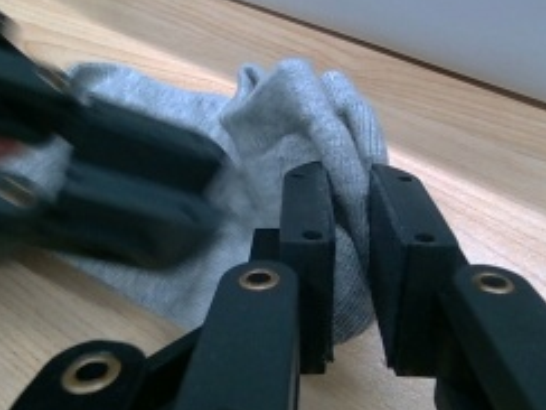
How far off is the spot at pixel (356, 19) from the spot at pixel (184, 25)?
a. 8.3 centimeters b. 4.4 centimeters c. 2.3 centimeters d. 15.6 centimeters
a
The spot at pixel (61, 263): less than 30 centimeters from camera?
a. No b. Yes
b
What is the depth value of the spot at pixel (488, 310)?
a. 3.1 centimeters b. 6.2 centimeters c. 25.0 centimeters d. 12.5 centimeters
b
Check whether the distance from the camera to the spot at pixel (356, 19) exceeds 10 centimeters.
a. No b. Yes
b
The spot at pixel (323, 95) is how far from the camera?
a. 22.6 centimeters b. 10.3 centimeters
b
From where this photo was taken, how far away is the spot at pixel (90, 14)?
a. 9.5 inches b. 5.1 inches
a
